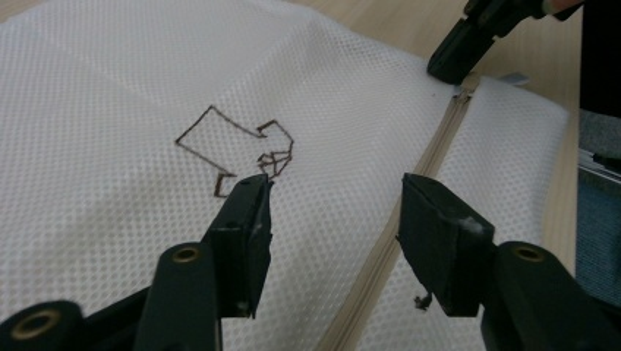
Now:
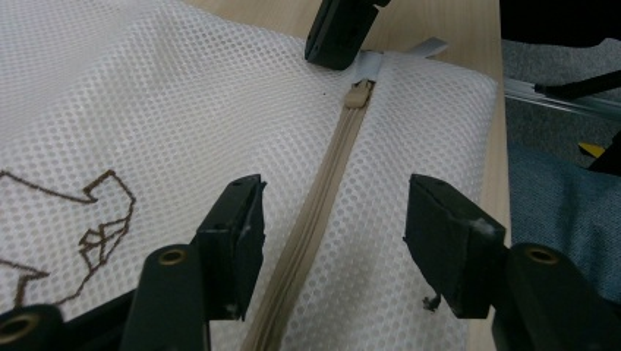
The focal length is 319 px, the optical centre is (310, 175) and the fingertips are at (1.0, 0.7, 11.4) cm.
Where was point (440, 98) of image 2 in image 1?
[522, 116]
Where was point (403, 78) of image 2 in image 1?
[493, 96]
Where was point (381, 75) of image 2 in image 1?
[477, 92]
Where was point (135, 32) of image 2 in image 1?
[293, 32]
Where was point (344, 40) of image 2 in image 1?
[464, 59]
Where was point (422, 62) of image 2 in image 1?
[510, 87]
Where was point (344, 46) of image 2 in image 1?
[464, 63]
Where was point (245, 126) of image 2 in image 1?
[370, 109]
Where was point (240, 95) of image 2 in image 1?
[366, 88]
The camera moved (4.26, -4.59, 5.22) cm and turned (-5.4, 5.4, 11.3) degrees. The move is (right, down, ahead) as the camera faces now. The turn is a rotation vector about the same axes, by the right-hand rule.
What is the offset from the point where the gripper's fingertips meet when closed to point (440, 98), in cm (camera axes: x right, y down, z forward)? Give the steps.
Same point in image 1: (522, 116)
Lens distortion: small
With the camera's turn undone = (522, 116) rotated by (5.4, -5.4, -11.3) degrees = (469, 52)
Parallax in y = 52 - 98 = -46 px
Pixels from centre = 52 - 175 = -123 px
Depth = (focal length × move down - pixels from centre × move ahead) / parallax = (319 × (-4.59) - (-123) × 5.22) / (-46) = (-1464.21 - (-642.06)) / (-46) = -822.15 / (-46) = 17.9 cm
Right of the camera = (x - centre x) × depth / focal length = (440 - 310) × 17.9 / 319 = 7.3 cm
Down from the camera = (y - centre y) × depth / focal length = (98 - 175) × 17.9 / 319 = -4.3 cm
Offset = (right, down, depth) - fingertips = (7.3, -4.3, 17.9) - (1.0, 0.7, 11.4) = (6.3, -5.0, 6.5) cm
Between the fingers? no
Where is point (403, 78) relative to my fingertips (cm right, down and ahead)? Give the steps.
Same point in image 1: (493, 96)
Lens distortion: small
With the camera's turn undone = (493, 96) rotated by (5.4, -5.4, -11.3) degrees = (439, 36)
Parallax in y = 36 - 78 = -42 px
Pixels from centre = 36 - 175 = -139 px
Depth = (focal length × move down - pixels from centre × move ahead) / parallax = (319 × (-4.59) - (-139) × 5.22) / (-42) = (-1464.21 - (-725.58)) / (-42) = -738.63 / (-42) = 17.6 cm
Right of the camera = (x - centre x) × depth / focal length = (403 - 310) × 17.6 / 319 = 5.1 cm
Down from the camera = (y - centre y) × depth / focal length = (78 - 175) × 17.6 / 319 = -5.4 cm
Offset = (right, down, depth) - fingertips = (5.1, -5.4, 17.6) - (1.0, 0.7, 11.4) = (4.1, -6.1, 6.2) cm
Between the fingers? no
